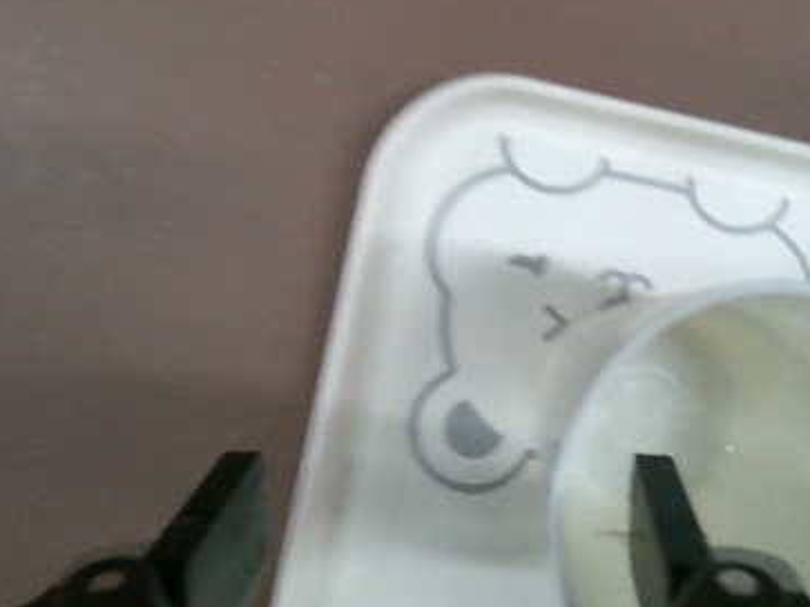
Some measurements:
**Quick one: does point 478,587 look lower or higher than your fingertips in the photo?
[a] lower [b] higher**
a

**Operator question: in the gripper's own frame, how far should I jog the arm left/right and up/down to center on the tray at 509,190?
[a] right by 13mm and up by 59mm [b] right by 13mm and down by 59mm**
a

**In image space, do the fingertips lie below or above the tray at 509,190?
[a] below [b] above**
a

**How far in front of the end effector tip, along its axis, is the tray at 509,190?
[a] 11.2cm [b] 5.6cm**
b

